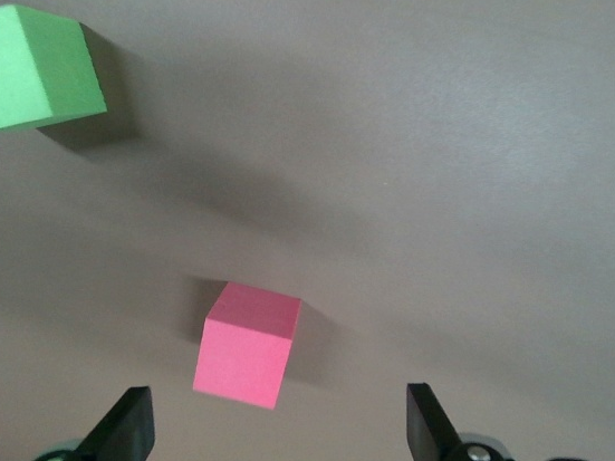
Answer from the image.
Gripper needs to go left or right to reach the green block located at column 22, row 74?
Answer: Left.
what sideways move puts the gripper in line with the deep pink block located at column 251, row 323? A rough figure will do.
Answer: 3 cm to the left.
Looking at the wrist camera feed, what's the up/down separation between the green block located at column 22, row 74 and the gripper's pointing line? A rough figure will do.
Answer: 14 cm up.
